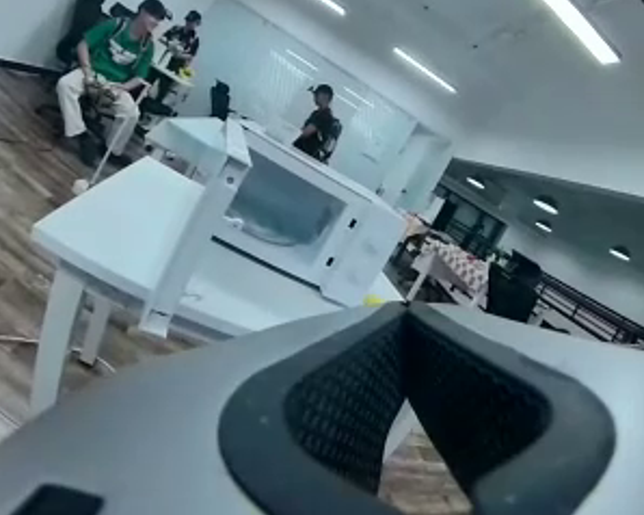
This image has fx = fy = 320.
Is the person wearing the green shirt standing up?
No, the person in the green shirt is seated.
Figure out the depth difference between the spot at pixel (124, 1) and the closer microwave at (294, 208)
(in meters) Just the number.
2.13
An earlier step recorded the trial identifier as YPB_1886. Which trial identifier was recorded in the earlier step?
The recorded trial identifier was YPB_1886.
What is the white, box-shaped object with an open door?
A microwave oven
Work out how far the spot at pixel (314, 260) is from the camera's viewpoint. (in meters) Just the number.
0.78
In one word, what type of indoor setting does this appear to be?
Office
